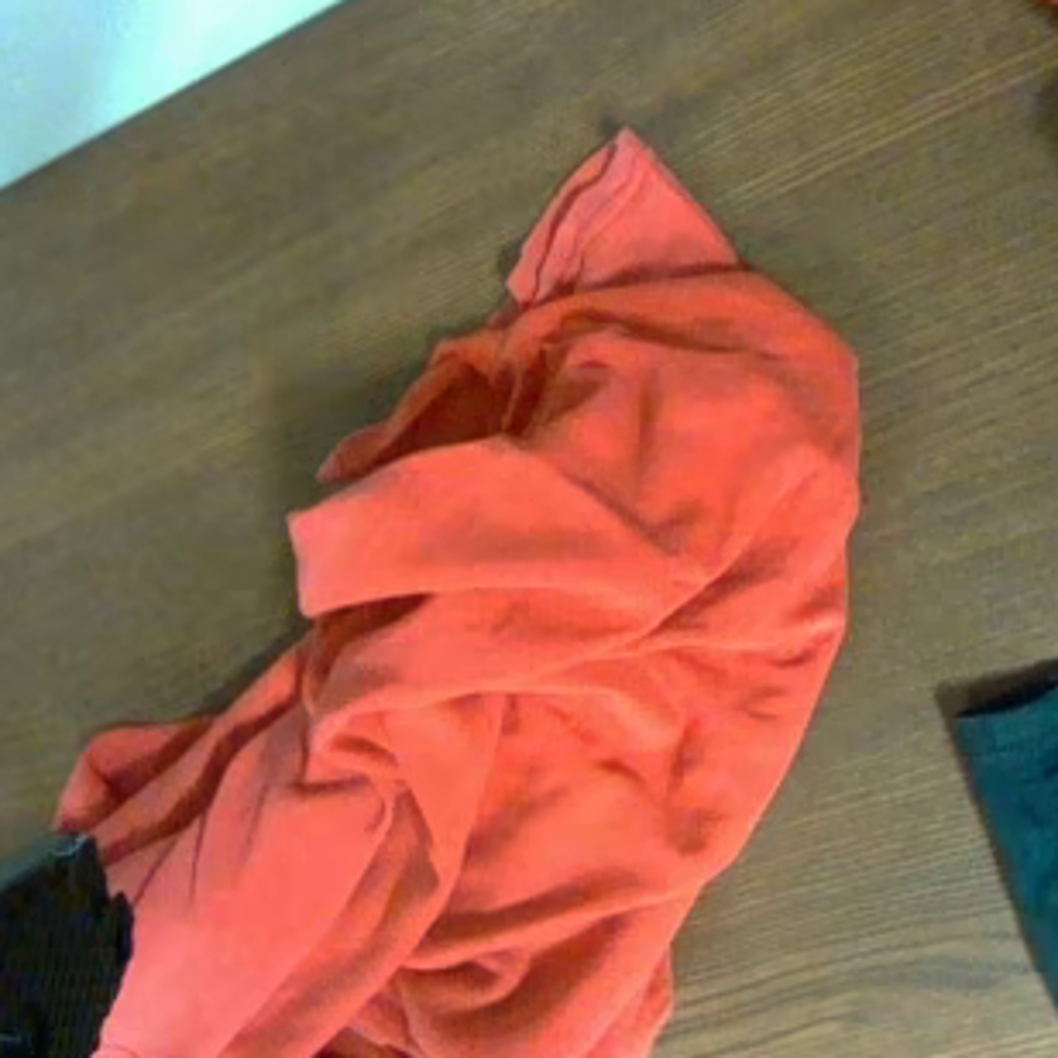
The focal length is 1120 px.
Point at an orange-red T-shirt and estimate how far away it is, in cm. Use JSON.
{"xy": [568, 630], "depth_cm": 33.6}
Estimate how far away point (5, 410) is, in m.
0.473
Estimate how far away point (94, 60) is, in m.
0.422
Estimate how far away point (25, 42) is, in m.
0.401
